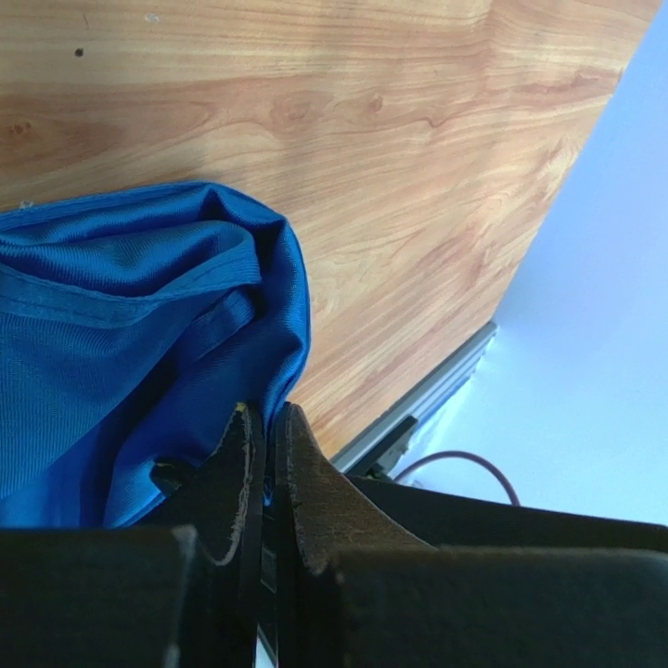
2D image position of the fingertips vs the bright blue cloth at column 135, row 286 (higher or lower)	lower
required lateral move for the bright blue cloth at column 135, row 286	left
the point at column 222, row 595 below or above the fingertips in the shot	below
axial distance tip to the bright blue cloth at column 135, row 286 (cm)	1.6
